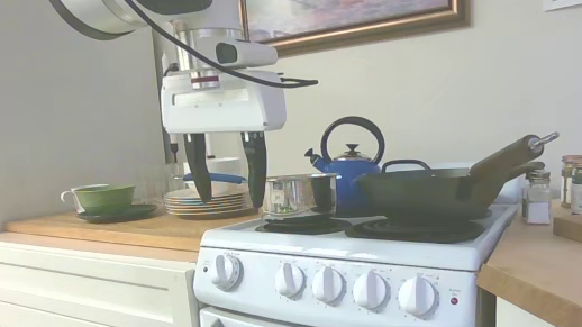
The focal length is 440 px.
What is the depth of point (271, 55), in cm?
54.3
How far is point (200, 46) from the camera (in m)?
0.531
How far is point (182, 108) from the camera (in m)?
0.603
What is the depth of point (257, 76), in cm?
51.8
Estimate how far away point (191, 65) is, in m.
0.541
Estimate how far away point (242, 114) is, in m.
0.548
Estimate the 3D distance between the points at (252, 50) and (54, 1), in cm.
22.4
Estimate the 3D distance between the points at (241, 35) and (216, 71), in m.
0.056
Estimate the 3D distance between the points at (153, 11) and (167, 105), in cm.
17.0
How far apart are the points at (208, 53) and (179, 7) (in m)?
0.065
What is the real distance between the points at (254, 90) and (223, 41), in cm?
7.1
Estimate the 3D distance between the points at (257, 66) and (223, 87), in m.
0.058
